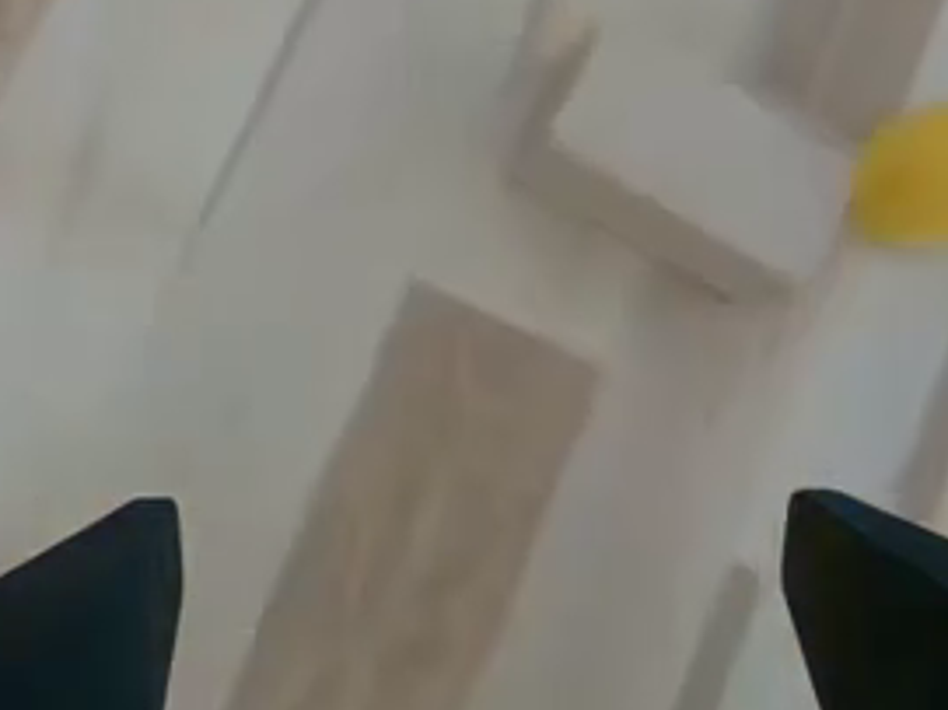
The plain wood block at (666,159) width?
3.9cm
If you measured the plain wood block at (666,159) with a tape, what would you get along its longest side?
6.0cm
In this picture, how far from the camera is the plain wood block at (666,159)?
21.7cm
